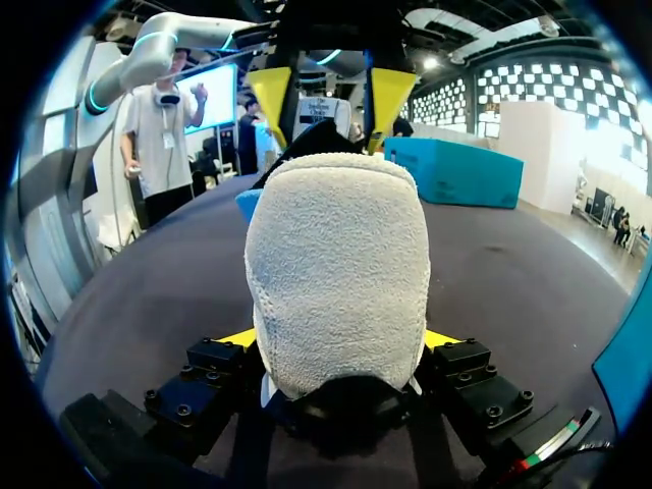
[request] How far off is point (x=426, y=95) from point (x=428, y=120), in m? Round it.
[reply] 1.12 m.
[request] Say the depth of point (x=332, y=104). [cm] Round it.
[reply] 16 cm.
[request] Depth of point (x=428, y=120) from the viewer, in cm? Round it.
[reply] 547 cm.
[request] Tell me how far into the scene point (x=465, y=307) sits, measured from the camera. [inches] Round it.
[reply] 6 in.
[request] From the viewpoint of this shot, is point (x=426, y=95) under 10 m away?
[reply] Yes.
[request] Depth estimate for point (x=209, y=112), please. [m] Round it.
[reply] 1.44 m.
